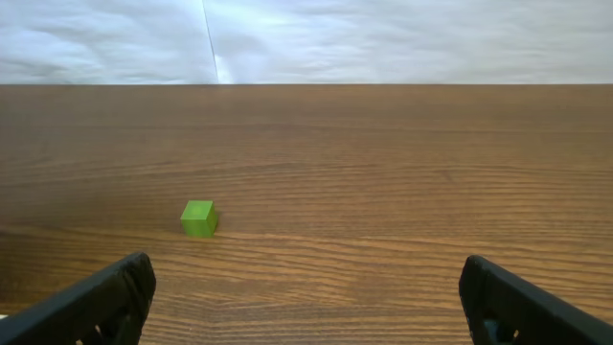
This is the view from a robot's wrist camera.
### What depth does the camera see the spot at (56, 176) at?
42 centimeters

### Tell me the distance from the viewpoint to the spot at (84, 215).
36 centimeters

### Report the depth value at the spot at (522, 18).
54 centimeters

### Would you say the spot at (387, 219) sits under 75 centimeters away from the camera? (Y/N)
Y

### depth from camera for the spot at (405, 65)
60 centimeters

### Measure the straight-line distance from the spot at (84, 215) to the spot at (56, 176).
11 centimeters

